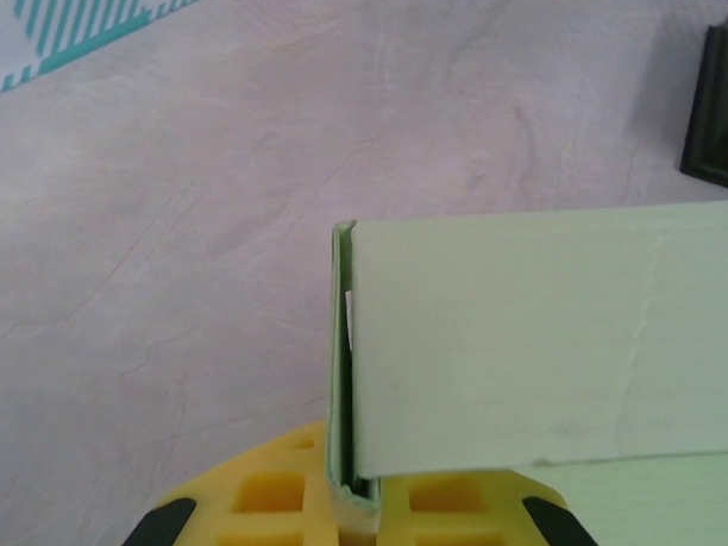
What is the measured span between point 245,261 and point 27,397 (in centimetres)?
9.3

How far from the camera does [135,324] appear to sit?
18.1cm

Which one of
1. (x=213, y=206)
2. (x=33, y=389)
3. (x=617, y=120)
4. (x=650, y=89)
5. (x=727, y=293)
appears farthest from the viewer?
(x=650, y=89)

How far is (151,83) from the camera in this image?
0.277m

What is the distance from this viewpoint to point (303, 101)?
27.1 centimetres

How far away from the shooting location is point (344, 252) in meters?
0.072

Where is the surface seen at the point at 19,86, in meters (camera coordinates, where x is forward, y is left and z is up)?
(0.270, 0.204, 0.111)

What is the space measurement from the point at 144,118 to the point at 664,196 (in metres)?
0.279

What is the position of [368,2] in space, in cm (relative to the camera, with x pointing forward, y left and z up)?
(34.8, -0.3, 20.3)

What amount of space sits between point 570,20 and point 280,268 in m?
0.301

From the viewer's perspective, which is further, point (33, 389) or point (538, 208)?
point (538, 208)

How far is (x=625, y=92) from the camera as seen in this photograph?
292mm

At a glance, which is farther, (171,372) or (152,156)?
(152,156)

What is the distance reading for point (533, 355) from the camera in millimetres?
59

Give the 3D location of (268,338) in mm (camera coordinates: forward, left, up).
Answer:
(180, 37, -25)

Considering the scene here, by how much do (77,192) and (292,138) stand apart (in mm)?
109

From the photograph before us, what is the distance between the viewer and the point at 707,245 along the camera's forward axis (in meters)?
0.068

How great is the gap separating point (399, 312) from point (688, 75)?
0.347m

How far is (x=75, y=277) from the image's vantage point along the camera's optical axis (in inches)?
7.58

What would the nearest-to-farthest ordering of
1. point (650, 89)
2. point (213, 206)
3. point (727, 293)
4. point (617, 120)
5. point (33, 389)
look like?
point (727, 293) < point (33, 389) < point (213, 206) < point (617, 120) < point (650, 89)

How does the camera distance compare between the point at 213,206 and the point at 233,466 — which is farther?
the point at 213,206

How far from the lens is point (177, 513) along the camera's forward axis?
0.197 feet

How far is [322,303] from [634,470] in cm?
12.1
